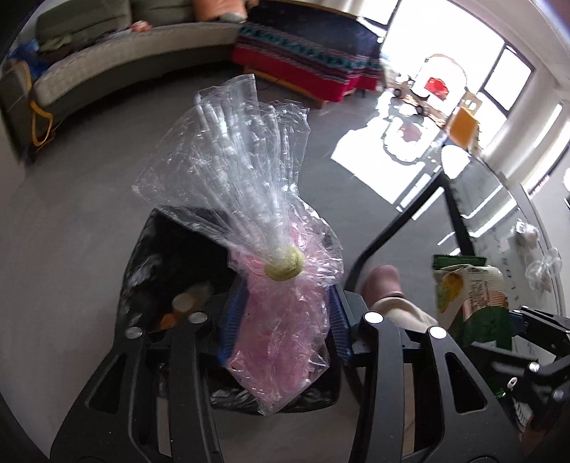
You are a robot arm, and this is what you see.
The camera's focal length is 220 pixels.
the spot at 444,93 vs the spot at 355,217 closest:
The spot at 355,217.
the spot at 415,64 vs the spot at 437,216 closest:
The spot at 437,216.
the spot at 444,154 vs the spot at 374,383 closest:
The spot at 374,383.
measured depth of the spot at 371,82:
150.1 cm.
